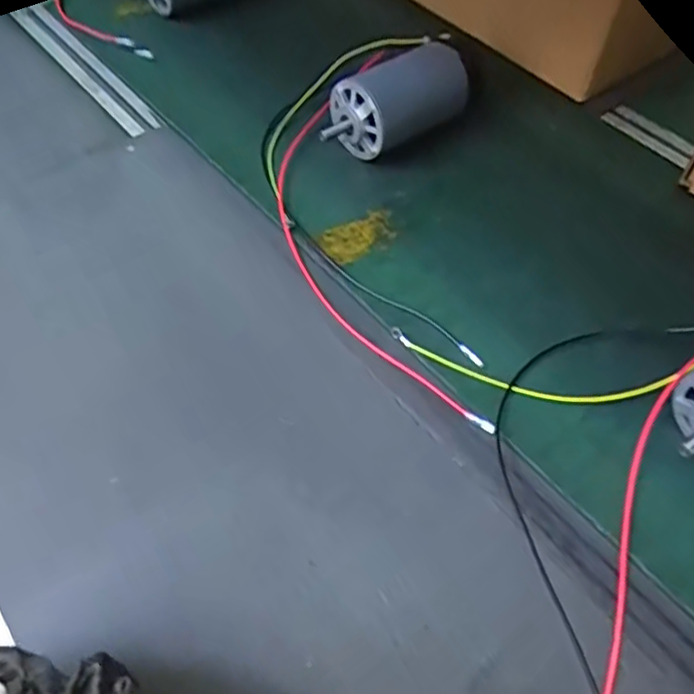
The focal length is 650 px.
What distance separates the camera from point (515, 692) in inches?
15.63

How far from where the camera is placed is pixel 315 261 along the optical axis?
583mm

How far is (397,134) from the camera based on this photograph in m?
0.655

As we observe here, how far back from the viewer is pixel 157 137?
664 millimetres

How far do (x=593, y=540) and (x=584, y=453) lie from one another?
66 millimetres

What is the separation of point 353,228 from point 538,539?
0.324 meters

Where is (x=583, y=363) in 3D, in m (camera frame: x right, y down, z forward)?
(0.197, 0.014, 0.541)

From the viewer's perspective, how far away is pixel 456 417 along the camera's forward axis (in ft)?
1.635

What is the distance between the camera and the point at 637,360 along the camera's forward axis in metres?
0.548

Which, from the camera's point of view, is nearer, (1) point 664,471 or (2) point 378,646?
(2) point 378,646

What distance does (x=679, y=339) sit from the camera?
0.558m

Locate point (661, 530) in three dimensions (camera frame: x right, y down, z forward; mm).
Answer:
(219, 128, 451)

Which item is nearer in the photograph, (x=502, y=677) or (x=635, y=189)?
(x=502, y=677)

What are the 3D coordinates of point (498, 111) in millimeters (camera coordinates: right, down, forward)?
(164, -254, 703)

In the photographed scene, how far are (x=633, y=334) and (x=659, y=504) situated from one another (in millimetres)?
158

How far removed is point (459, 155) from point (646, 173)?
0.202 meters

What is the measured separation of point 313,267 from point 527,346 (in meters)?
0.197

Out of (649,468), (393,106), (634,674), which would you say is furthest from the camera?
(393,106)

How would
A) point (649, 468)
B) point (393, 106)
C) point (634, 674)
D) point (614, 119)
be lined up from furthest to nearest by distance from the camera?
point (614, 119)
point (393, 106)
point (649, 468)
point (634, 674)

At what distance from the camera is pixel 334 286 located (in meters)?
0.567

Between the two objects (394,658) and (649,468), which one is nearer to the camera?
(394,658)

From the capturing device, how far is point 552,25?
718 mm

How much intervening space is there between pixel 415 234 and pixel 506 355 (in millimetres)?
152
